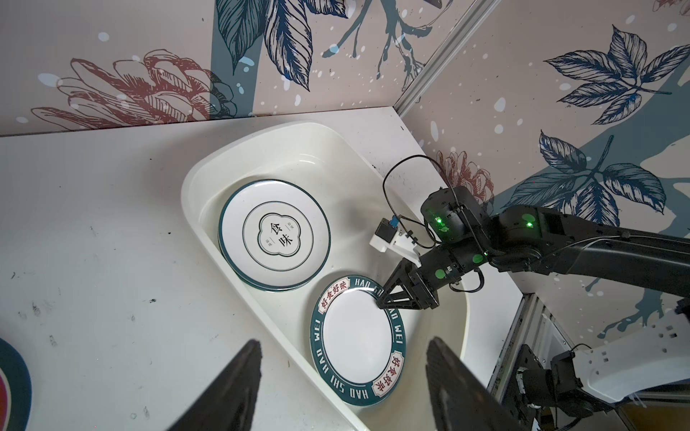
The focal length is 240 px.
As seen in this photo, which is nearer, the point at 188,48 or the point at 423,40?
the point at 188,48

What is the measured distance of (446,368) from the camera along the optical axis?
0.08 metres

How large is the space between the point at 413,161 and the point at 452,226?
444mm

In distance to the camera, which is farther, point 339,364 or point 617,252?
point 339,364

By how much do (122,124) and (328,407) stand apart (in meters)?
0.52

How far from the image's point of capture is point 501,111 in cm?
68.2

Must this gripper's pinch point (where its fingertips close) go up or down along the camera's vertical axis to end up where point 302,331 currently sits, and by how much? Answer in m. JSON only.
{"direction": "down", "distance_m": 0.122}

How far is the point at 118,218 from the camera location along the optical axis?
323mm

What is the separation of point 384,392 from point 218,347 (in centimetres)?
25.4

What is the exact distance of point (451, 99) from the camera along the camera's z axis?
30.43 inches

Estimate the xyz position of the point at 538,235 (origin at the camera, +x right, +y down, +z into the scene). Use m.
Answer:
(0.242, 0.030, 0.301)

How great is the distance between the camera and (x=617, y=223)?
0.58 meters

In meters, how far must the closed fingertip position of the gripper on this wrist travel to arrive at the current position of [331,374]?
0.32

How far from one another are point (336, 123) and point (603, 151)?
2.082ft

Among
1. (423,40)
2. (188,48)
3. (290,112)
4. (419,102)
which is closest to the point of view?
(188,48)

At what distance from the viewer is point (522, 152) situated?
0.67 m

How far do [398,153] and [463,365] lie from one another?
2.315 feet

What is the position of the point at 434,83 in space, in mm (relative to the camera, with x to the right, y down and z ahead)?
(301, -388, 798)

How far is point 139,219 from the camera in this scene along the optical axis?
0.33 metres

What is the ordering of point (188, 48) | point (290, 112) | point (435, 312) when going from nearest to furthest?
point (188, 48) < point (435, 312) < point (290, 112)

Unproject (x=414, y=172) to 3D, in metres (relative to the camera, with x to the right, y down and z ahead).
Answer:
(0.217, -0.108, 0.736)

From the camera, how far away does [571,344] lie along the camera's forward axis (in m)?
0.72

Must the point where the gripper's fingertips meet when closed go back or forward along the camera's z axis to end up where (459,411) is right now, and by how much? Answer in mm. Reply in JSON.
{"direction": "back", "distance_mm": 23}

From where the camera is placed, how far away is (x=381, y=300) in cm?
43.7

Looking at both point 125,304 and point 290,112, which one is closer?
point 125,304

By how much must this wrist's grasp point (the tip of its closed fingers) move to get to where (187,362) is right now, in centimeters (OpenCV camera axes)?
(-18.7, 12.1, 19.9)

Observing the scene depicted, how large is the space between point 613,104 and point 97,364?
0.97 metres
